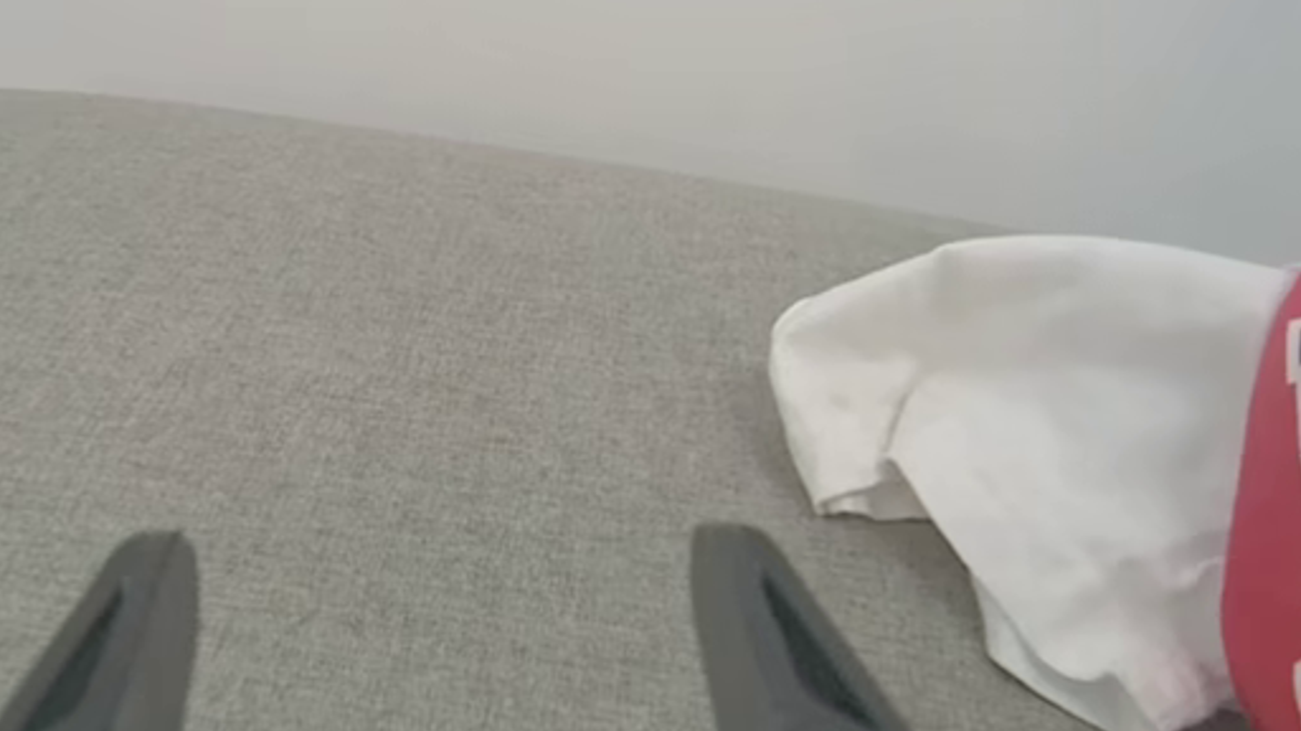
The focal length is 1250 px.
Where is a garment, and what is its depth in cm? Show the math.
Location: (1015, 371)
Edges: (985, 639), (1039, 239)
Size in pixels = √((1039 − 985)² + (639 − 239)²) = 404 px
Actual size ≈ 7.8 cm
Distance = focal length × actual size ÷ size in pixels = 1250 × 7.8 ÷ 404 = 24.1 cm
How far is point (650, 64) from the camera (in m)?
0.58
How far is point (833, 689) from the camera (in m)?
0.09
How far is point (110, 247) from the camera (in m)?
0.34
